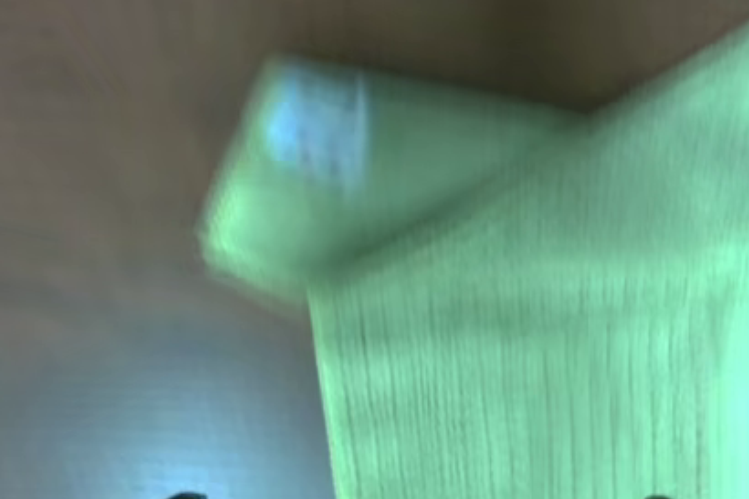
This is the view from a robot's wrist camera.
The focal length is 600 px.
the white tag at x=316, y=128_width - 3.0 cm
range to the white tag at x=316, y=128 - 18.5 cm
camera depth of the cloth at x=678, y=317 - 20.8 cm
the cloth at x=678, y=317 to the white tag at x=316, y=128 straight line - 13.8 cm
